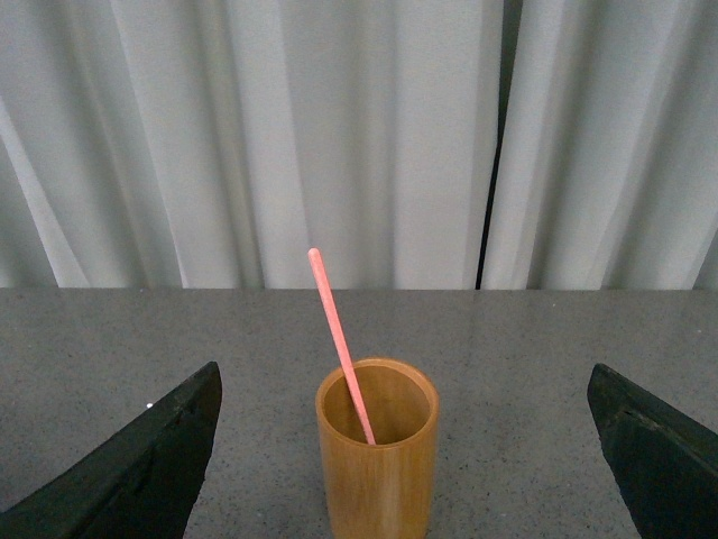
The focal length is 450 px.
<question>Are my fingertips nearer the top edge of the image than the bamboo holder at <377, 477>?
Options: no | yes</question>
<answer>yes</answer>
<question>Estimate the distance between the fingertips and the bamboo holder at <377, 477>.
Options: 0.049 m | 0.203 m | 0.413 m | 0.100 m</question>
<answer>0.203 m</answer>
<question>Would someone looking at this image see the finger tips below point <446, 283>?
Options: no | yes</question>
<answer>yes</answer>
